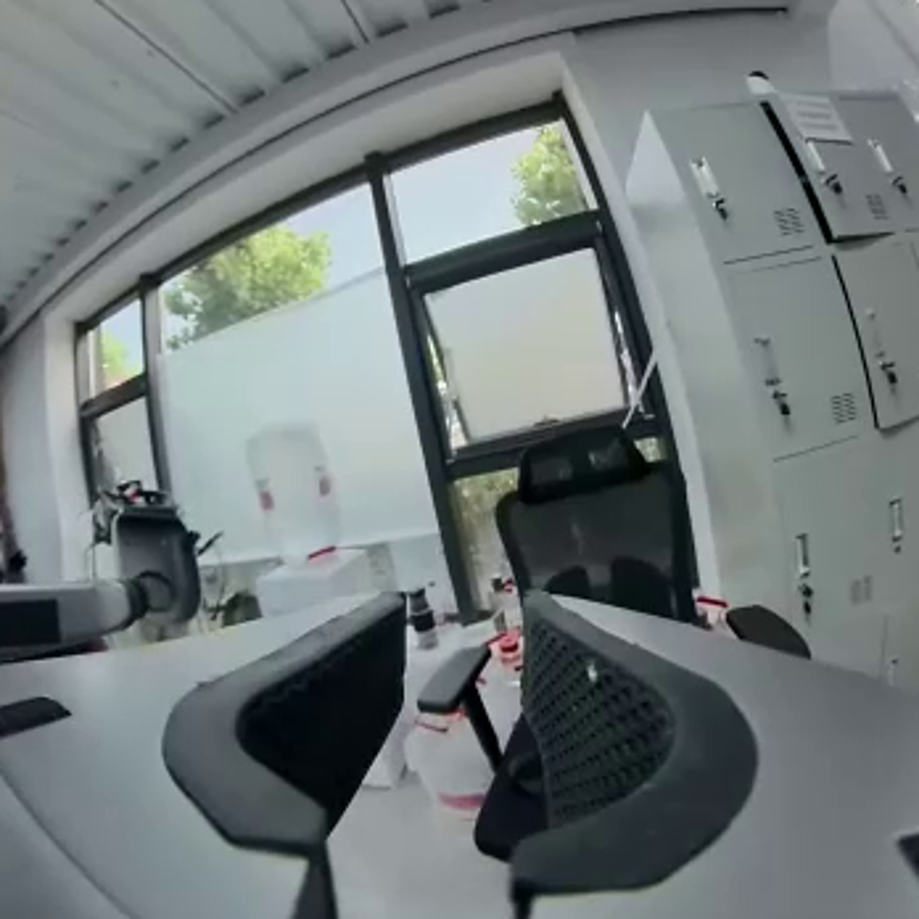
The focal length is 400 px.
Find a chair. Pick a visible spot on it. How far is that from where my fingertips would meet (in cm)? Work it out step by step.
Where the fingertips would meet: pixel (424, 590), depth ≈ 10.7 cm
Chair: pixel (598, 510), depth ≈ 100.3 cm
Forward = object depth − fingertip depth = 100.3 − 10.7 = 89.6 cm
Right of the fingertips ≈ 40.0 cm
Down from the fingertips ≈ 23.4 cm
Straight-line distance = √(forward² + right² + down²) = √(89.6² + 40.0² + 23.4²) = 100.9 cm
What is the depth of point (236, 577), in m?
1.947
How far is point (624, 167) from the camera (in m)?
1.220
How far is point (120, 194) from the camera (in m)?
1.785
